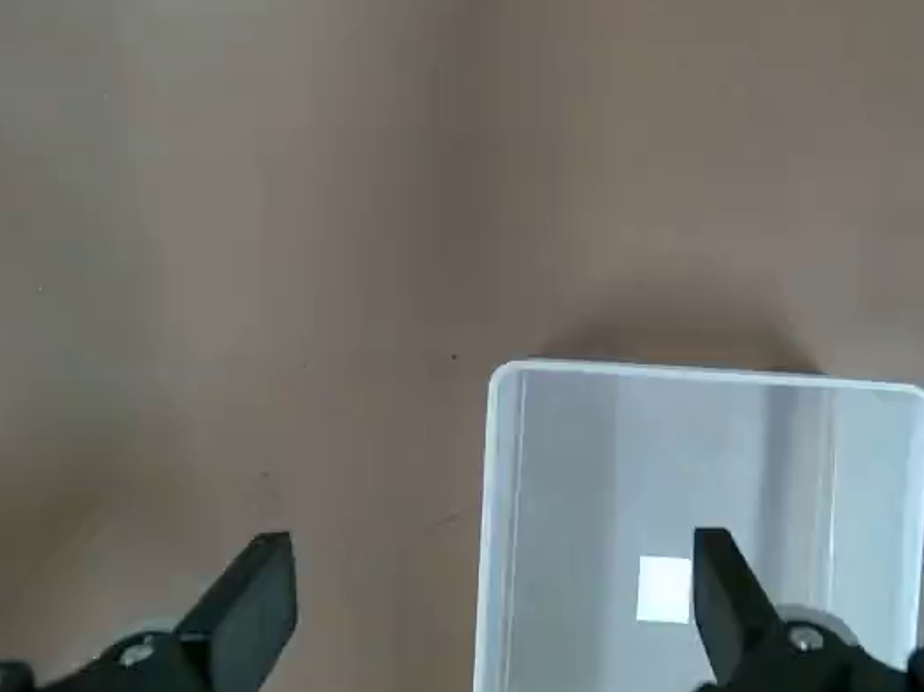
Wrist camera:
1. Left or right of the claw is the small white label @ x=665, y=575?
Right
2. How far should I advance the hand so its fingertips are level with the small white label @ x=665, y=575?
Roughly 28.9 cm
